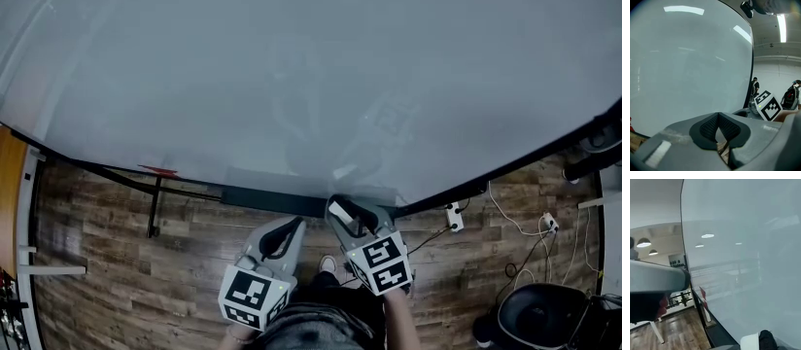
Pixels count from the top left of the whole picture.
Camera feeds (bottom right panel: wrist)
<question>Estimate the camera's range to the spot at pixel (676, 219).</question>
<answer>314.6 cm</answer>
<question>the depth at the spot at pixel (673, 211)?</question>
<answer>313.7 cm</answer>
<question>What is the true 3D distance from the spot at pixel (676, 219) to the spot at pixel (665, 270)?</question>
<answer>344.5 cm</answer>
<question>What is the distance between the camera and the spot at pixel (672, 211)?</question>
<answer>312.2 cm</answer>
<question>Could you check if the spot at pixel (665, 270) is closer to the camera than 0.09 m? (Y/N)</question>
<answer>N</answer>
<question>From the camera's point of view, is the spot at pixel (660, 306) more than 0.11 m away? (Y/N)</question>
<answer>Y</answer>
